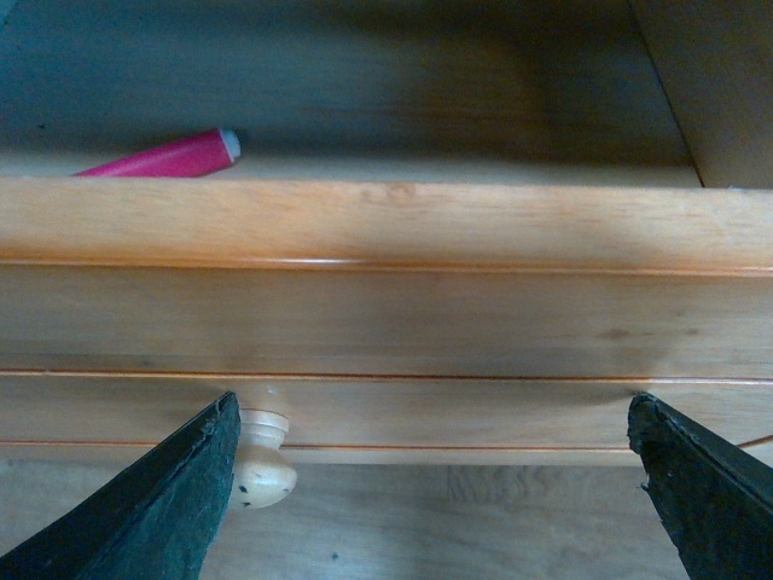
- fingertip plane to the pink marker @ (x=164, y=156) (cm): 12.2
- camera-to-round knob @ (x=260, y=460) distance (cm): 10.2
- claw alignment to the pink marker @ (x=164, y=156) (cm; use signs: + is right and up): -9.9, 2.1
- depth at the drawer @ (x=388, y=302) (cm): 6.7
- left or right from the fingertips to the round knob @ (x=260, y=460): left
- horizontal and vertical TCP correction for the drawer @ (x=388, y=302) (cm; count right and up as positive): -0.8, 3.5
